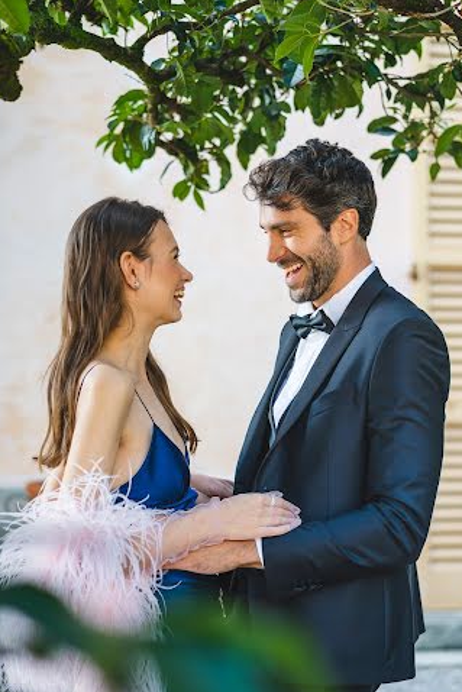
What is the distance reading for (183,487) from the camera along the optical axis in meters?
2.68

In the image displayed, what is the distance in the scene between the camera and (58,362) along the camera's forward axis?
2.73 meters

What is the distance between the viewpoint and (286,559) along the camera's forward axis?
2.29m

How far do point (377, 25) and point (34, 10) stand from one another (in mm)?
724

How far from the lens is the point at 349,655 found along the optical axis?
237 cm

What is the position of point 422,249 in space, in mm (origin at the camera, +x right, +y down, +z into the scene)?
(949, -478, 6619)

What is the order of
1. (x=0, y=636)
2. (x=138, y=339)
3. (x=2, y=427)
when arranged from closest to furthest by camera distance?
1. (x=0, y=636)
2. (x=138, y=339)
3. (x=2, y=427)

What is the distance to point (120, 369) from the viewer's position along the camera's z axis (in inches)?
104

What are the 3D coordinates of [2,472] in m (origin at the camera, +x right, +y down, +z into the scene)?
(-1.13, 0.62, 6.57)

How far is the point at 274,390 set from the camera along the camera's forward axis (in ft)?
8.85

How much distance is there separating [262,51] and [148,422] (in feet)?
3.40

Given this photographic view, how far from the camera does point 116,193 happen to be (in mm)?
6673

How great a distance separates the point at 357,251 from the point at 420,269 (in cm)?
405

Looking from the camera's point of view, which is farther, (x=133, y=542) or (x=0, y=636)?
(x=133, y=542)

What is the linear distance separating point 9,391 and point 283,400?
13.6ft

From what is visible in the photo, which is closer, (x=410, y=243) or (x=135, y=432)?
(x=135, y=432)

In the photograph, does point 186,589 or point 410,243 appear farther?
point 410,243

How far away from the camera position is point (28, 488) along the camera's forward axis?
20.8 ft

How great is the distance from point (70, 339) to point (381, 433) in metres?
0.73

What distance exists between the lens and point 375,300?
2516 millimetres

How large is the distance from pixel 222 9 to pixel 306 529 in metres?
1.23

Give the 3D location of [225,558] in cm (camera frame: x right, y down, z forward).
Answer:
(-1, 37, 232)

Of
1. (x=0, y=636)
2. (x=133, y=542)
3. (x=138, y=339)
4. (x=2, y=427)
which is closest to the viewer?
(x=0, y=636)
